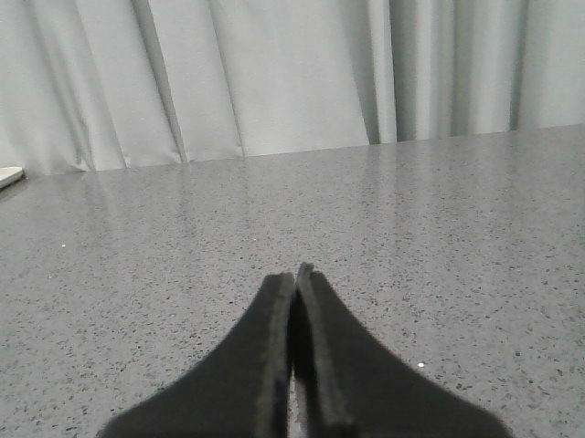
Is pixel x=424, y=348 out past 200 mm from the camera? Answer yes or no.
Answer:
Yes.
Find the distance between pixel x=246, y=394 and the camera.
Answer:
65 mm.
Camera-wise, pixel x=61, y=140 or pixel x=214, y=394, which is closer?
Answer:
Pixel x=214, y=394.
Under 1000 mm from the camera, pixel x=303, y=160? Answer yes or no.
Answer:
Yes.
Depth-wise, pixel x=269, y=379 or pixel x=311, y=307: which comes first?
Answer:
Pixel x=269, y=379.
